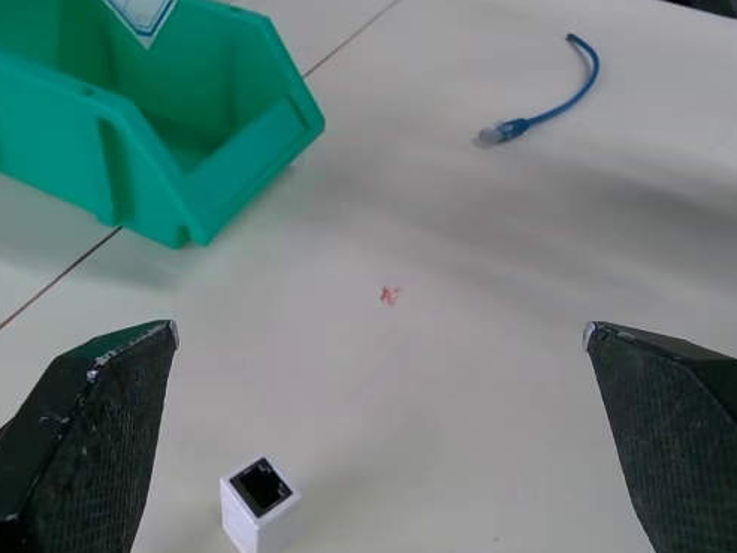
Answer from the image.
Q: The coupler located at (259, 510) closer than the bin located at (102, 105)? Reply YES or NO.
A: YES
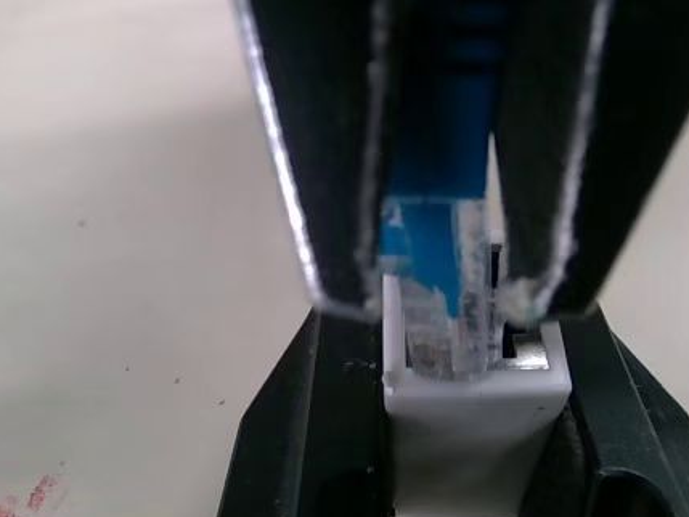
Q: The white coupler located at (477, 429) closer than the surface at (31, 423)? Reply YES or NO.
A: YES
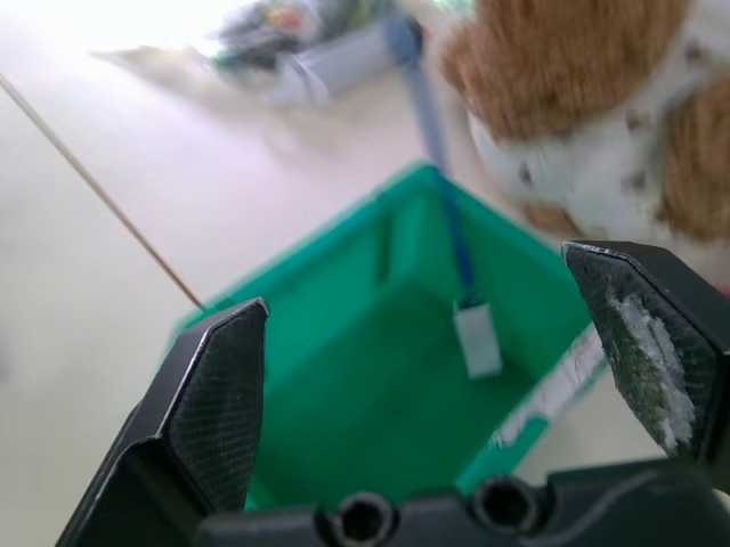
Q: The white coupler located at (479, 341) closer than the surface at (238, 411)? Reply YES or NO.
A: NO
